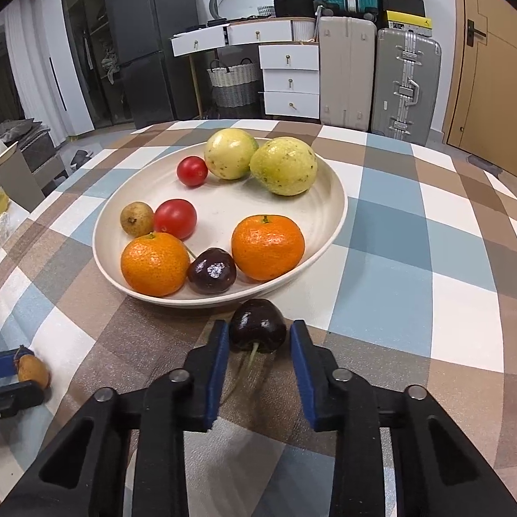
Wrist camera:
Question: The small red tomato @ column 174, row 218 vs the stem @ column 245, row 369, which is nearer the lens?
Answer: the stem

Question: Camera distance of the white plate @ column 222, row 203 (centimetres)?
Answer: ~23.7 cm

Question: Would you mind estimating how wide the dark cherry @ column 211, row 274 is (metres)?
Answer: ~0.033 m

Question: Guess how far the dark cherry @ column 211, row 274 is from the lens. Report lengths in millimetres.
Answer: ~156 mm

